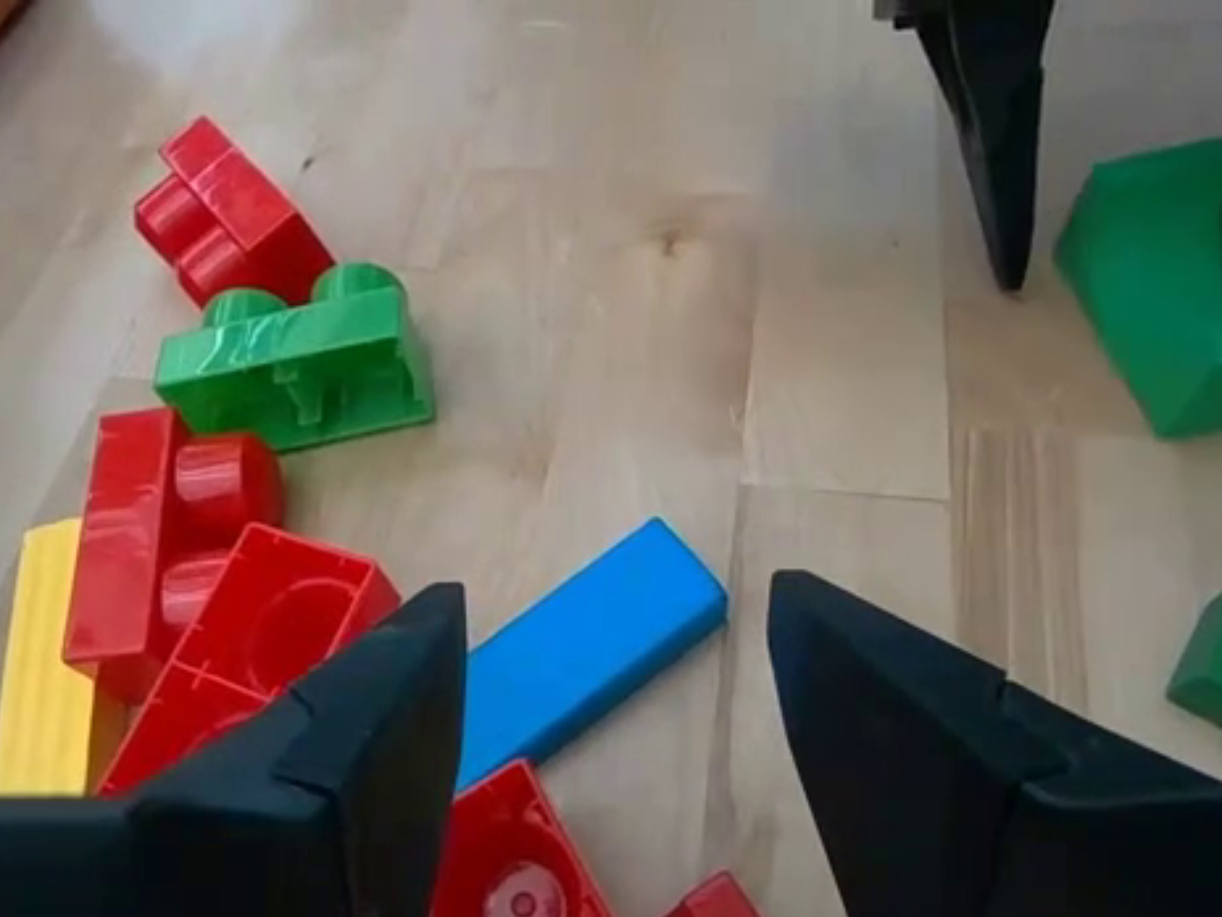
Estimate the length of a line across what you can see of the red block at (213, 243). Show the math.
Actual size ~ 3.6 cm
Opposite edges: (179, 276), (273, 188)
Size in pixels = sqrt((273 - 179)**2 + (276 - 188)**2) = 129 px
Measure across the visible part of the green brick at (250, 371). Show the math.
Actual size ~ 6.5 cm
Opposite edges: (156, 391), (414, 337)
Size in pixels = sqrt((414 - 156)**2 + (391 - 337)**2) = 264 px
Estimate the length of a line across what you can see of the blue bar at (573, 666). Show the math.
Actual size ~ 2.6 cm
Opposite edges: (530, 609), (607, 710)
Size in pixels = sqrt((607 - 530)**2 + (710 - 609)**2) = 127 px
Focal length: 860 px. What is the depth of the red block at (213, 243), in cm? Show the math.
Distance from the camera = focal length * actual size / size in pixels = 860 * 3.6 / 129 = 24.0 cm
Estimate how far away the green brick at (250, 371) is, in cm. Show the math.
Distance from the camera = focal length * actual size / size in pixels = 860 * 6.5 / 264 = 21.2 cm
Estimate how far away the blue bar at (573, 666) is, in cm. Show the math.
Distance from the camera = focal length * actual size / size in pixels = 860 * 2.6 / 127 = 17.6 cm
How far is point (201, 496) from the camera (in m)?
0.197
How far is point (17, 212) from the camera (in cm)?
30.5
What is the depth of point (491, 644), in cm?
17.9
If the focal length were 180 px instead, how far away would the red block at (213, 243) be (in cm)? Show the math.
Distance from the camera = focal length * actual size / size in pixels = 180 * 3.6 / 129 = 5.0 cm
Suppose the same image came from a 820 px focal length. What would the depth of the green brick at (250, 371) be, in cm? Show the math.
Distance from the camera = focal length * actual size / size in pixels = 820 * 6.5 / 264 = 20.2 cm
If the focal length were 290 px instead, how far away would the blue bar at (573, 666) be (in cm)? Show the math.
Distance from the camera = focal length * actual size / size in pixels = 290 * 2.6 / 127 = 5.9 cm
